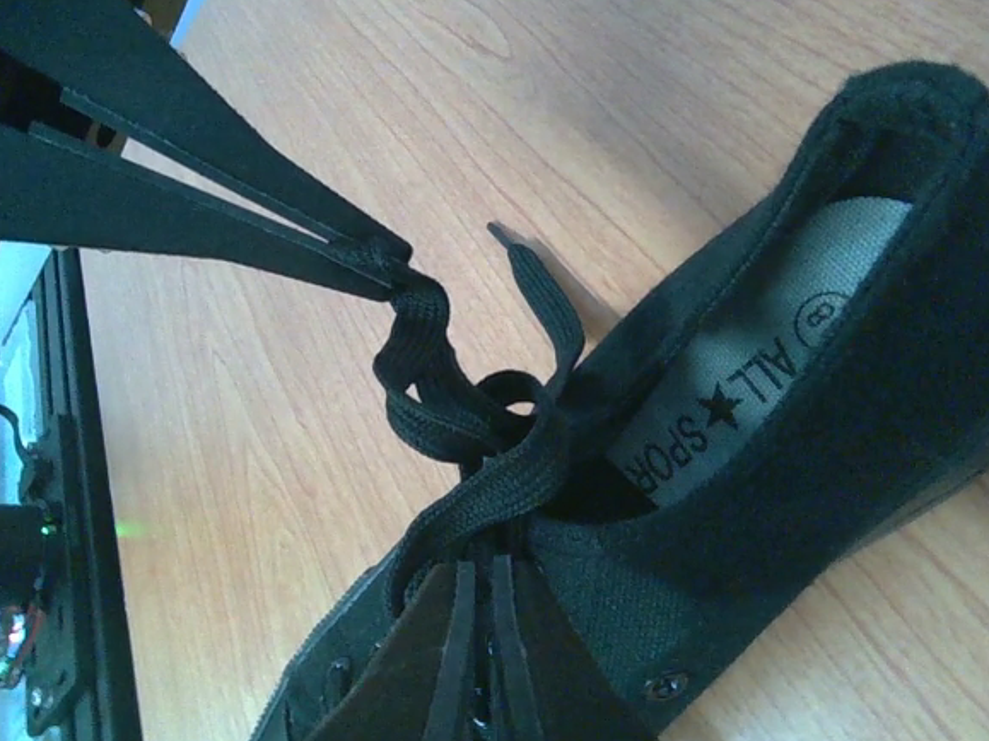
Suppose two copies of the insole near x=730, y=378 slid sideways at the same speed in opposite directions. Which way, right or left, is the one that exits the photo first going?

right

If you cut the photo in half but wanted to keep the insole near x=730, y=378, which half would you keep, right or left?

right

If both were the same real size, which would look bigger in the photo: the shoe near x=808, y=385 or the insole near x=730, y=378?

the shoe

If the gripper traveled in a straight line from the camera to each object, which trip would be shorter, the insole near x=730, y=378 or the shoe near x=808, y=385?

the shoe

